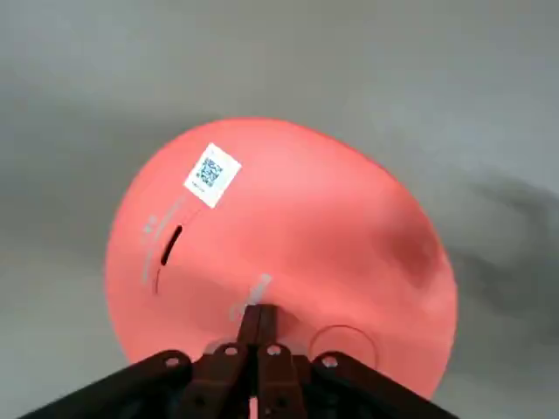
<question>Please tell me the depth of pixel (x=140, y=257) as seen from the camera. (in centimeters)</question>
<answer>16.9 centimeters</answer>
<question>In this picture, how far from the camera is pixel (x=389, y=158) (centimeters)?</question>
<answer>35.7 centimeters</answer>
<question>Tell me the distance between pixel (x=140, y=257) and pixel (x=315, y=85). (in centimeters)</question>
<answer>24.7 centimeters</answer>
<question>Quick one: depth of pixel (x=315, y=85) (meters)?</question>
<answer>0.335 meters</answer>
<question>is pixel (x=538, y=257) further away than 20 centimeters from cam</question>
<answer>Yes</answer>
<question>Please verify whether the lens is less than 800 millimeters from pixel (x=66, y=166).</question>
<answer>Yes</answer>
